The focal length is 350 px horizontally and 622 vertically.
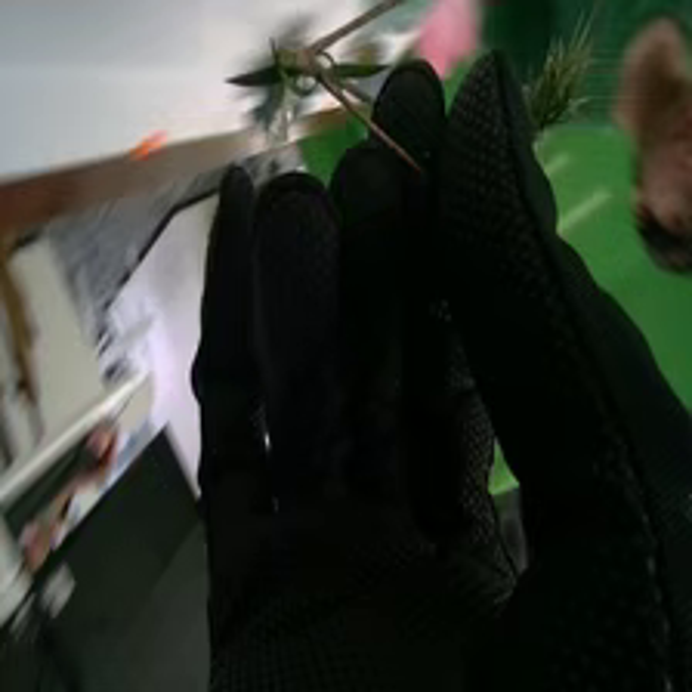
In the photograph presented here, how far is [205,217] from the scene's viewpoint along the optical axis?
94.64 inches

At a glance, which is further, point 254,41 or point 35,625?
point 35,625

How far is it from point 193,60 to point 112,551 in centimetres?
60.3

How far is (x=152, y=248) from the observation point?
2287mm

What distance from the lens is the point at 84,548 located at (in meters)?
0.558

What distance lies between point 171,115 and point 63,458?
553 mm

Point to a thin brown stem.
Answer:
[313,66]

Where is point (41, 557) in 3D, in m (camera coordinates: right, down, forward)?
(-0.470, 0.184, 0.529)

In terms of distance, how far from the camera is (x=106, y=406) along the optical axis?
24.30 inches

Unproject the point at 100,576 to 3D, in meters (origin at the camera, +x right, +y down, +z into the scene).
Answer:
(-0.403, 0.212, 0.560)

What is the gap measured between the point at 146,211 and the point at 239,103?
7.320 ft

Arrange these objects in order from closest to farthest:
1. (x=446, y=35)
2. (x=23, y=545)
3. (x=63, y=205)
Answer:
(x=63, y=205), (x=446, y=35), (x=23, y=545)

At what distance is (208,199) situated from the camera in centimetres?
247.9

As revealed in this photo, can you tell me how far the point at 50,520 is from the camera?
543mm

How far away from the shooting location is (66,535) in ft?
1.830

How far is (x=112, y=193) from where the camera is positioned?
0.573ft

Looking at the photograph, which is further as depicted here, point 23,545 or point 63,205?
point 23,545

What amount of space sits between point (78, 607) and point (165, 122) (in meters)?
0.560
